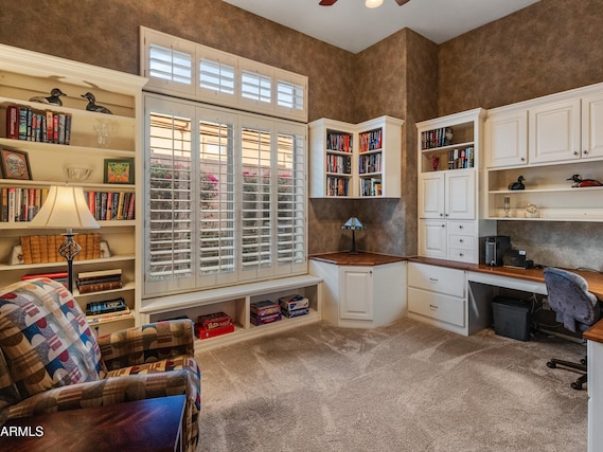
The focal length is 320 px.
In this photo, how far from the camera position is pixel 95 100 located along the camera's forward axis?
267 cm

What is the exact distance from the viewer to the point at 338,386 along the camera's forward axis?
238cm

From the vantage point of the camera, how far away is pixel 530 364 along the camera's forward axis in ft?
8.73

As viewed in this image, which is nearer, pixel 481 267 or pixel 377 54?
pixel 481 267

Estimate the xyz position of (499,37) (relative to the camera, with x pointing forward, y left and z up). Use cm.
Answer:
(360, -223, 212)

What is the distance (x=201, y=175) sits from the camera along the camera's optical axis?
321 cm

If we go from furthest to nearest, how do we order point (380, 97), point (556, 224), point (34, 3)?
point (380, 97) > point (556, 224) > point (34, 3)

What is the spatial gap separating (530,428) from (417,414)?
64cm

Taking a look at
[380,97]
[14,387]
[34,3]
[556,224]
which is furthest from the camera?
[380,97]

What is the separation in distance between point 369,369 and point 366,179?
2.37 m

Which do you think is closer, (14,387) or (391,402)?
(14,387)

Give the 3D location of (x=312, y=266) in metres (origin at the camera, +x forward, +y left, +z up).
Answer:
(4.01, -0.13, -0.50)

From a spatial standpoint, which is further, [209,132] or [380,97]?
[380,97]

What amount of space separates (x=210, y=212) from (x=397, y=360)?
2.23 metres

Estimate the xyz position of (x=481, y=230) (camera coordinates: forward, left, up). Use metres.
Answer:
(3.47, -1.95, -0.05)

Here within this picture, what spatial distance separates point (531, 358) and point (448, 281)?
957 mm

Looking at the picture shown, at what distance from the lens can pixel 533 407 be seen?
2.10 meters

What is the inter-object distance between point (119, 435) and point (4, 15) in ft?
10.3

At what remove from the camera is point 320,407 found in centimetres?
214

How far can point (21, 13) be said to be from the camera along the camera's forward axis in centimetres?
251

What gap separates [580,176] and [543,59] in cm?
128

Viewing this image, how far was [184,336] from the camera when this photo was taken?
6.37 ft

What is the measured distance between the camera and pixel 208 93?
326 centimetres
